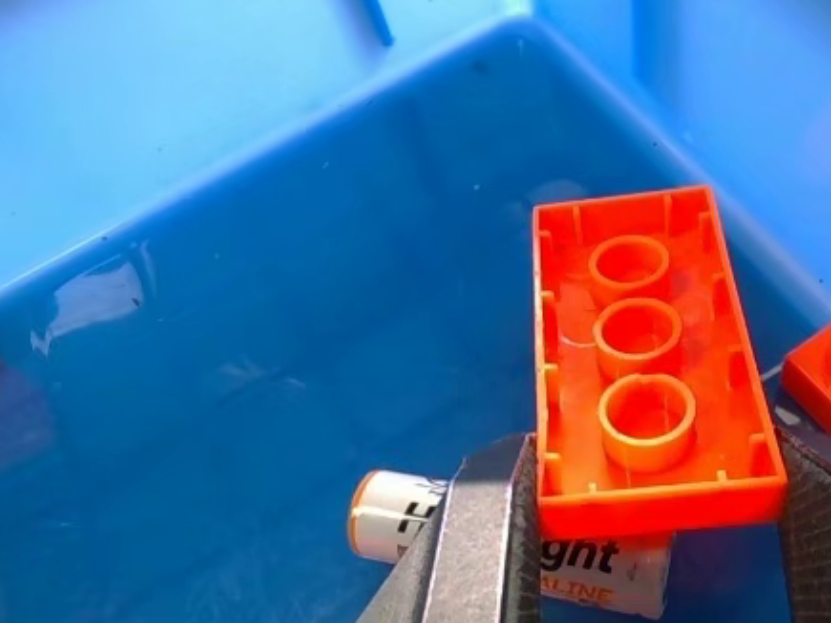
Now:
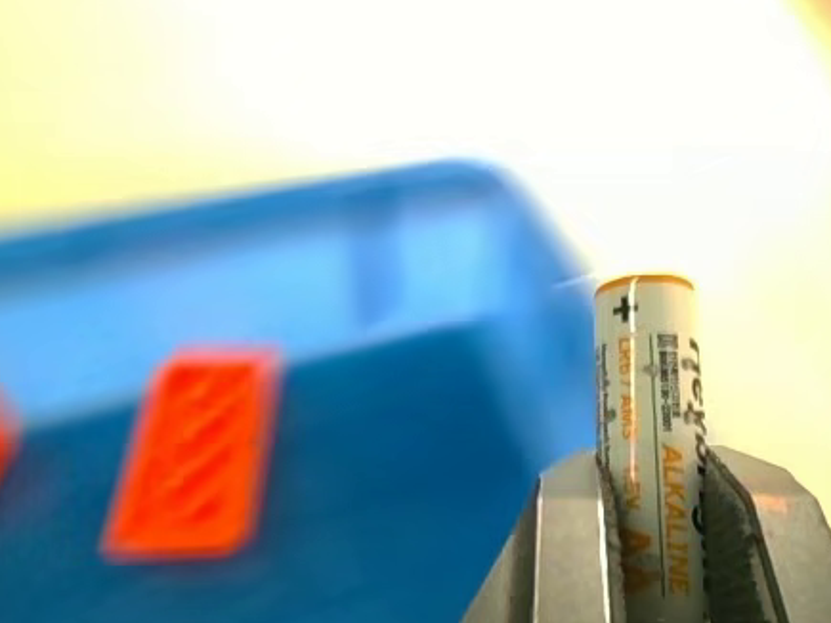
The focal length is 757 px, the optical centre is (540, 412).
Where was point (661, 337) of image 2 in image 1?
moved
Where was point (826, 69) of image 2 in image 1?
out of view
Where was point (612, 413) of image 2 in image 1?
moved
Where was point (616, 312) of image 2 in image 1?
moved
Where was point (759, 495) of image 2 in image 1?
on the gripper
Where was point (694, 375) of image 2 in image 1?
moved
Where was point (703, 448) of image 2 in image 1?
on the gripper
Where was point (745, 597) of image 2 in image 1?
on the gripper
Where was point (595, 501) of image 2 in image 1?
on the gripper
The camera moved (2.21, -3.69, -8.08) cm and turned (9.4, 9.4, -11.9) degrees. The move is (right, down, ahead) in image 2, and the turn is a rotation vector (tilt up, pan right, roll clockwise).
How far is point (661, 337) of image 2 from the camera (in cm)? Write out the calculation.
In image 1: it moved, so can't triangulate
Depth by eye ≈ 9.8 cm
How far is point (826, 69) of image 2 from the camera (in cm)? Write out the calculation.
In image 1: out of view, so can't triangulate
Depth by eye ≈ 39.1 cm
